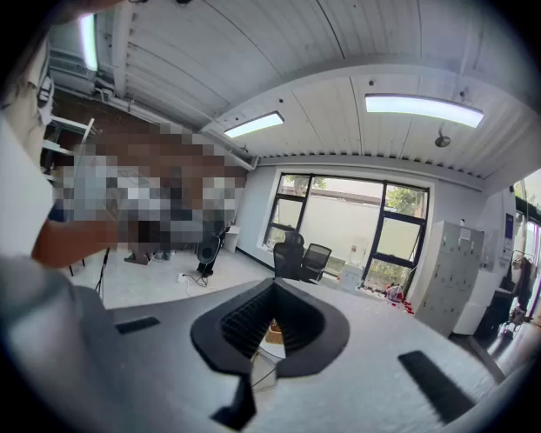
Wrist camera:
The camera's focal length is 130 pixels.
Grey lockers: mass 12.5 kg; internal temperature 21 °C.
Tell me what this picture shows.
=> A fisheye view past a black gripper shows a bright room with office chairs near a large window, grey lockers, ceiling lights and a pixelated area on the left.
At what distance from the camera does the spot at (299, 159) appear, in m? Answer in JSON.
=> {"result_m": 3.02}
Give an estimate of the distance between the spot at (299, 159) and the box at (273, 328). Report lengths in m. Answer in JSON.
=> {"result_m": 3.23}
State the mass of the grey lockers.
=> 12.5 kg
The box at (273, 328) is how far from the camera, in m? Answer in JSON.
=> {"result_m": 0.66}
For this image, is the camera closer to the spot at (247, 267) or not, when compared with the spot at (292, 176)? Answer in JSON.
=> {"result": true}
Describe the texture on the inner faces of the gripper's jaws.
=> Fine ridges
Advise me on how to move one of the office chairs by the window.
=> Hold it by the backrest and roll or slide it slowly, keeping clear of cables on the floor.
